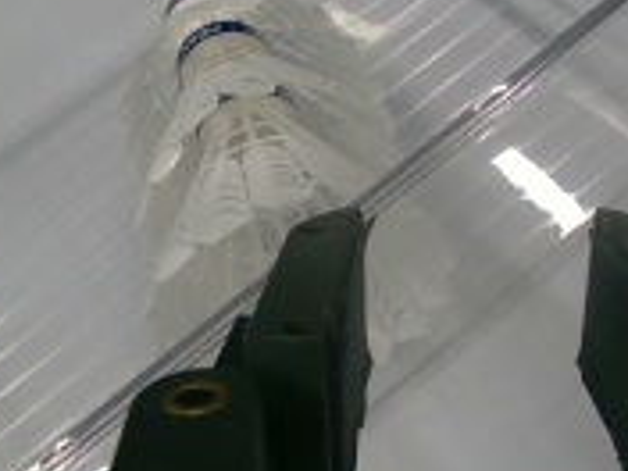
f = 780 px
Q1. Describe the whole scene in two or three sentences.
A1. A stack of nested white shuttlecocks with blue bands lies by a clear, ridged plastic container on a pale surface. Two dark gripper fingers reach in from the bottom and right of the view. Bright reflections show on the clear plastic.

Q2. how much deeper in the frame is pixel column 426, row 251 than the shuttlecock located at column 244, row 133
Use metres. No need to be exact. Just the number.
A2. 0.04

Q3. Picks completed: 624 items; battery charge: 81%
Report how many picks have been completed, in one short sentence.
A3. 624 items have been picked.

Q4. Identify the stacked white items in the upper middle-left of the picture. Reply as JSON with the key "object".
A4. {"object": "shuttlecocks"}

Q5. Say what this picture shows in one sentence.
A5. The picture shows dark gripper fingers near a stack of white shuttlecocks and a clear, ridged plastic container.

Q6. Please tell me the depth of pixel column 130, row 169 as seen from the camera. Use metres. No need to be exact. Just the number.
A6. 0.24

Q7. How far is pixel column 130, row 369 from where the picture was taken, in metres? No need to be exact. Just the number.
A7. 0.21

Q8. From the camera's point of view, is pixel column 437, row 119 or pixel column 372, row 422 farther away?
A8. pixel column 437, row 119

